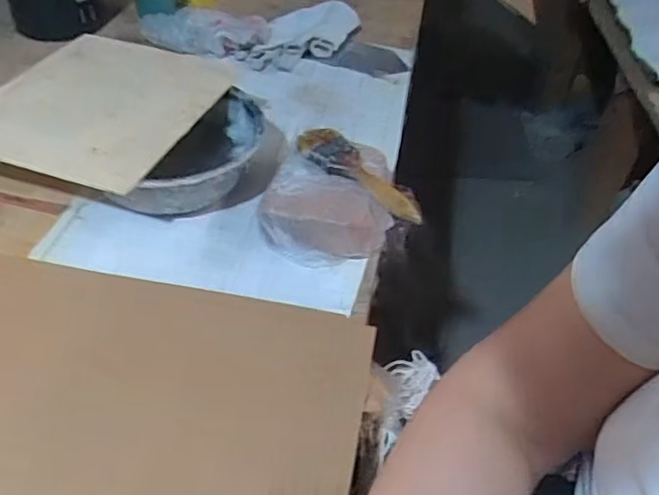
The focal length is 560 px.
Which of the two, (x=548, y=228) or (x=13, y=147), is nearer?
(x=13, y=147)

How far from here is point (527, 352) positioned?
327 millimetres

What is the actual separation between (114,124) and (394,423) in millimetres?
443

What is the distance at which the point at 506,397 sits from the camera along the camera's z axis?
330mm

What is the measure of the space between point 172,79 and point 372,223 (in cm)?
32.0

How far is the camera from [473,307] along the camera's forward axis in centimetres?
160.5

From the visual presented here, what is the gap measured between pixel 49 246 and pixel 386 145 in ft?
1.489

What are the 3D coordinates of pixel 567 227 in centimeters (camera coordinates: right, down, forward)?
(68.8, -5.9, 162.5)

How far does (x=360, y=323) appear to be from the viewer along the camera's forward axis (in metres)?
0.551

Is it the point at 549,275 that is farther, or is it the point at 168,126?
the point at 549,275

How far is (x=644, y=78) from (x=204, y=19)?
3.451ft

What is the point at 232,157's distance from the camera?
0.655 meters

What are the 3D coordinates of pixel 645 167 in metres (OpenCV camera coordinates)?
(0.819, -0.208, 1.460)

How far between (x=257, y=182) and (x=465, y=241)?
1113 millimetres

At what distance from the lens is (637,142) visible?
1.408 metres

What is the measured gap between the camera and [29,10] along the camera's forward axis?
98.1 centimetres

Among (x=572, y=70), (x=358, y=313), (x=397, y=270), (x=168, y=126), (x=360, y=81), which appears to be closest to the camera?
(x=358, y=313)

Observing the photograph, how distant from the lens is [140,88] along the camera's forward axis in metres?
0.685

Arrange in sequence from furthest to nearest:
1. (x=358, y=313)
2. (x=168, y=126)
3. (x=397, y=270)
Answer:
(x=397, y=270)
(x=168, y=126)
(x=358, y=313)

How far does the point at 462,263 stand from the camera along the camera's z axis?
1.649m

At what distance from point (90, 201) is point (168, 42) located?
43.4cm

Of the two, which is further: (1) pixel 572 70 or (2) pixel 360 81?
(1) pixel 572 70

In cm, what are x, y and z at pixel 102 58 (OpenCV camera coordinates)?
(-29.5, -24.6, 73.0)
